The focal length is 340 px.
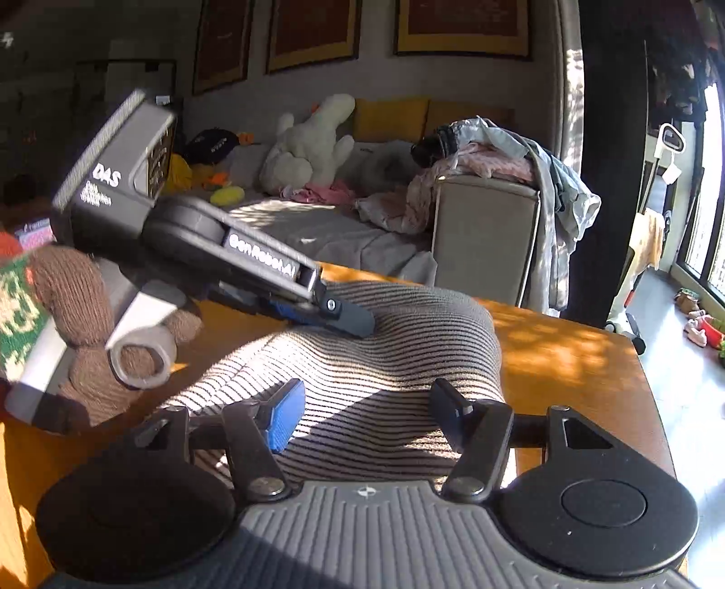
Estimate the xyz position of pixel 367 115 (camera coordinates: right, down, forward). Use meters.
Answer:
(0.005, -0.943, 1.472)

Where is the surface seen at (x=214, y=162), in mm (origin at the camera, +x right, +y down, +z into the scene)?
(-924, -881, 1774)

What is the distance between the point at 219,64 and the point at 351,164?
5.183ft

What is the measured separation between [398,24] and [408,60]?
234 millimetres

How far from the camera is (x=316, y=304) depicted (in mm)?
179

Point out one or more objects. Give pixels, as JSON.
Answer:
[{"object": "sofa", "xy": [317, 218]}]

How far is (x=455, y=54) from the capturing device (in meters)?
1.242

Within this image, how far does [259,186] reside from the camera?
1571 mm

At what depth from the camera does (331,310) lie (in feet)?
0.603

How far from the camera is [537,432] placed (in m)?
0.080

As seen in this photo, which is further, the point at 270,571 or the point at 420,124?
the point at 420,124

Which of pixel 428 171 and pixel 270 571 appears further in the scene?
pixel 428 171

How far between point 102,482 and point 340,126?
69.11 inches

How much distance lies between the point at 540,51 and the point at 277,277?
4.074 ft

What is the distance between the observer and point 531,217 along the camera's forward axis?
2.192ft

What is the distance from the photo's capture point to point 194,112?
6.656 feet

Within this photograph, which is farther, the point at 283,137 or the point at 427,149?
the point at 283,137

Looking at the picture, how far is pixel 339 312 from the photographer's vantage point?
0.190 meters
